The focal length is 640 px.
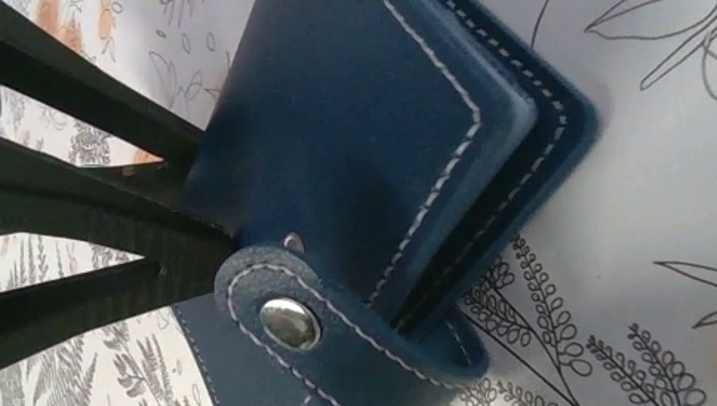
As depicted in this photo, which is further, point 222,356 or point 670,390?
point 222,356

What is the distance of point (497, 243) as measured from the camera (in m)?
0.10

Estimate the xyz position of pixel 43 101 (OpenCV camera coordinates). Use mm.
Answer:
(-72, -23, 145)

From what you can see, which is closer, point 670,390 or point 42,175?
point 670,390

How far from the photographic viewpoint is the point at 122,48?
23.1cm

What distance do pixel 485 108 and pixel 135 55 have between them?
17.4cm

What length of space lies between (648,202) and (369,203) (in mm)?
39

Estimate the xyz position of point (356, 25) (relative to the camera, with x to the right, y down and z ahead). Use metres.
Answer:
(0.000, -0.028, 0.102)

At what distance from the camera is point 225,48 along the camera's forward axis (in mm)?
174

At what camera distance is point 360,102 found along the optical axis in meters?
0.10

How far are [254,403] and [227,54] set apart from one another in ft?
0.31

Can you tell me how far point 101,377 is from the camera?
9.69 inches

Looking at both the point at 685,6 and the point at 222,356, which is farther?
the point at 222,356

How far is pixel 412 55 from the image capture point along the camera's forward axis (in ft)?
0.30

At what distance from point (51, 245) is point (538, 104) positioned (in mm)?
275

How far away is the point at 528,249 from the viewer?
0.334ft

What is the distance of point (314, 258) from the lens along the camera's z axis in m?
0.11

